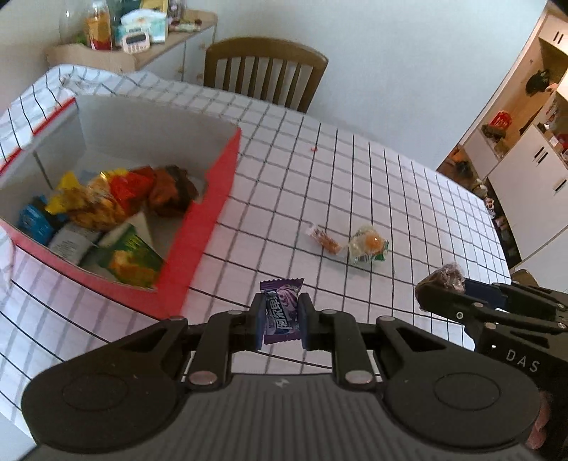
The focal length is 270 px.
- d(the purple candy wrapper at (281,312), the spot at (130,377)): 10.5 cm
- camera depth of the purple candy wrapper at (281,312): 15.0 cm
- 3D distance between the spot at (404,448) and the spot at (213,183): 25.0 cm
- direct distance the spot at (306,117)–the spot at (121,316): 49.4 cm
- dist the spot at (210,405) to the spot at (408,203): 49.2 cm
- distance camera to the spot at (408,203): 45.8 cm
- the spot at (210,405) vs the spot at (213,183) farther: the spot at (213,183)
